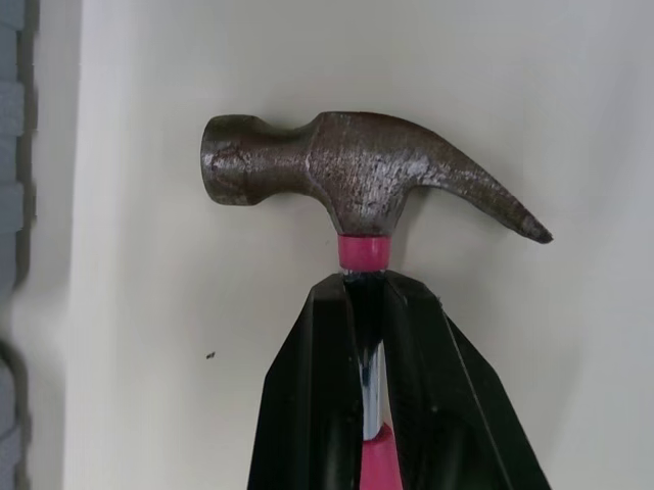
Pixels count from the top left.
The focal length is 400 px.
- How far does the camera sit from pixel x=222, y=296? In meters, please.
= 0.108
- What's the camera's distance to pixel x=49, y=227? In meters, please.
= 0.111
- distance camera pixel x=69, y=48
In meters, please.
= 0.098
- Between pixel x=49, y=227 and pixel x=255, y=256, how far is it? In meters, please.
= 0.060
- Estimate depth: pixel x=626, y=79. In meters, please.
= 0.085
- Depth estimate for pixel x=549, y=34, please. In meters, please.
= 0.085
- Depth estimate for pixel x=545, y=148, please. In meters, please.
= 0.089
- What's the camera's distance to pixel x=255, y=256? In meters, please.
= 0.103
